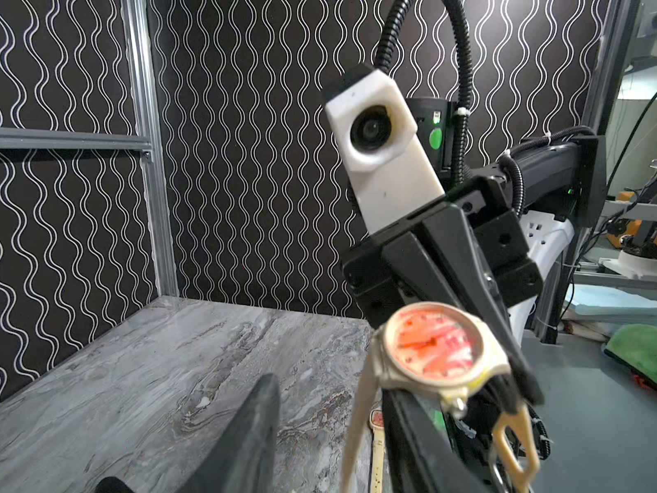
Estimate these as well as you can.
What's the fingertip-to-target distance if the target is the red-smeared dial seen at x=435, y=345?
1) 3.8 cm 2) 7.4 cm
1
